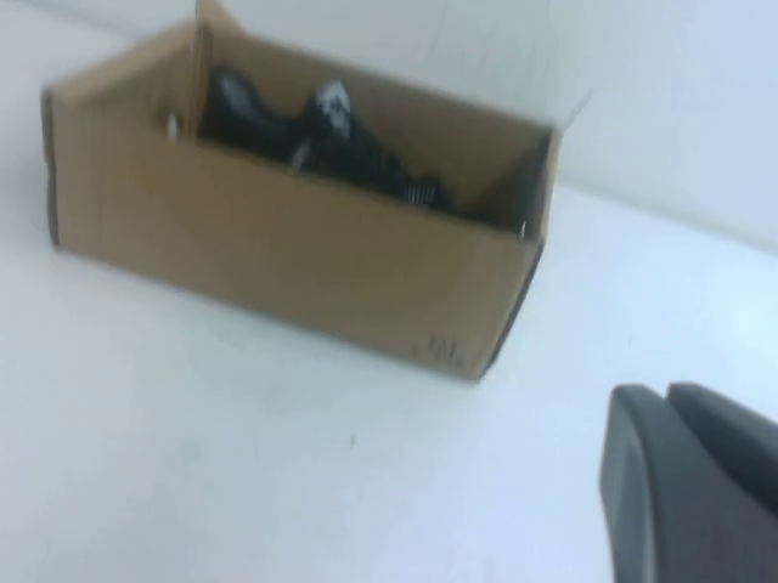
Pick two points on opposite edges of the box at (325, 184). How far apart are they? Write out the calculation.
Real size: about 32.0 cm
Opposite edges: (43, 94), (540, 254)
Apparent size = sqrt((540 - 43)^2 + (254 - 94)^2) = 522 px
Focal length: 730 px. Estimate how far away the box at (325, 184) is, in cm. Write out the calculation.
Distance from the camera = focal length * real size / apparent size = 730 * 32.0 / 522 = 44.8 cm
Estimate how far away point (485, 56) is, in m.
0.755
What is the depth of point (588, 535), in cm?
39.9
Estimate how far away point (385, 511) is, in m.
0.387
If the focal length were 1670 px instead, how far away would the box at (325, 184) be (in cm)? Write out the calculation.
Distance from the camera = focal length * real size / apparent size = 1670 * 32.0 / 522 = 102.4 cm
